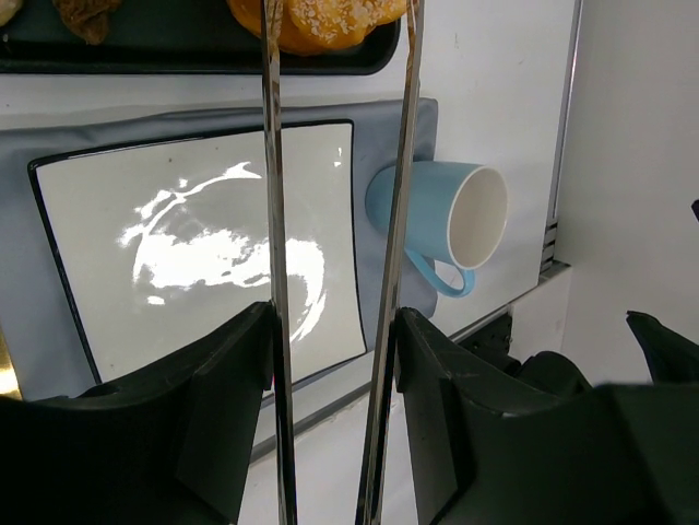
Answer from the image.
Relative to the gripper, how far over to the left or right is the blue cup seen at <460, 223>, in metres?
0.104 m right

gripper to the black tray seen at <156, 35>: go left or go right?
Left

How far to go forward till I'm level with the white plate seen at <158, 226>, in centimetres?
About 10.7 cm

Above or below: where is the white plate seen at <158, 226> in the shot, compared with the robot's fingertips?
Above

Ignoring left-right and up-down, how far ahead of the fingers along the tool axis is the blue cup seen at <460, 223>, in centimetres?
About 19.5 cm

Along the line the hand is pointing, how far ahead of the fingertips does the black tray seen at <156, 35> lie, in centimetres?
About 18.0 cm

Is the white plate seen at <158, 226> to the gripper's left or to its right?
Left

